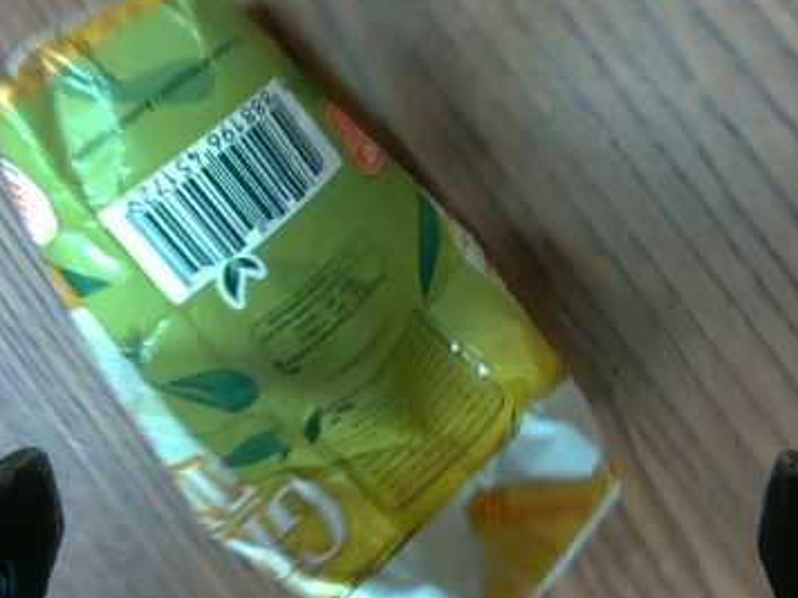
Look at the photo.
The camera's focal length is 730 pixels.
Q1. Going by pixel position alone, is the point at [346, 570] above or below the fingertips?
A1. Below.

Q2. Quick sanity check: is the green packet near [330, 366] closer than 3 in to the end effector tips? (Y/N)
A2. Y.

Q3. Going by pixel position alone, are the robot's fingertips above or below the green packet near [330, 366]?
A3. Below.

